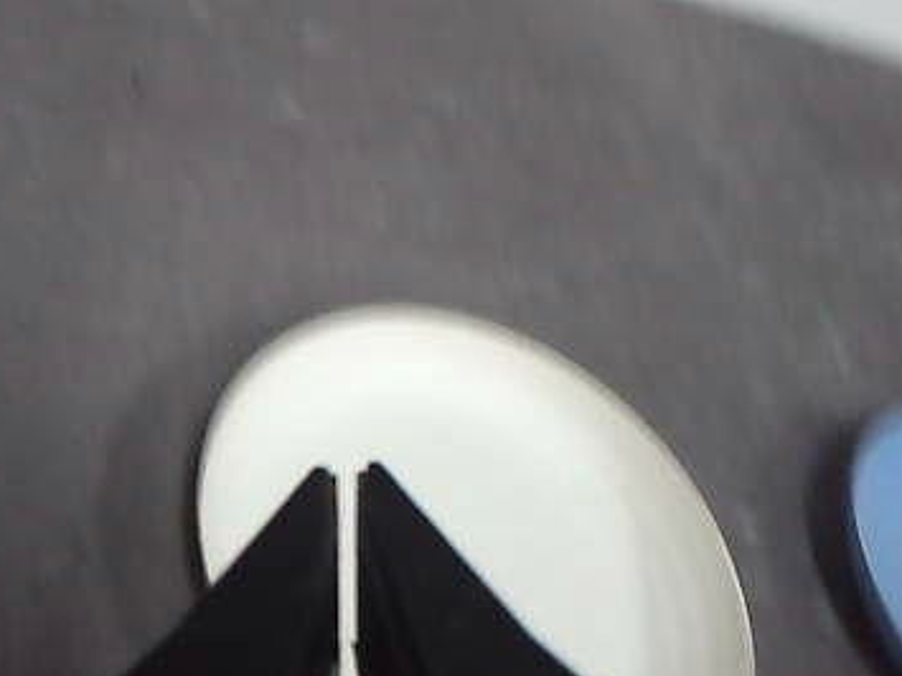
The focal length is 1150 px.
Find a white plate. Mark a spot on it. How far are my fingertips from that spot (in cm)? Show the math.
Where the fingertips would meet: at (358, 499), depth ~ 12.3 cm
White plate: at (529, 463), depth ~ 45.6 cm
Forward = object depth - fingertip depth = 45.6 - 12.3 = 33.3 cm
Right of the fingertips ~ 7.0 cm
Down from the fingertips ~ 6.6 cm
Total distance = sqrt(forward**2 + right**2 + down**2) = sqrt(33.3**2 + 7.0**2 + 6.6**2) = 34.7 cm
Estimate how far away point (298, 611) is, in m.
0.090
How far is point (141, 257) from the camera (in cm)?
46.0
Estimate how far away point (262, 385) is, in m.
0.404
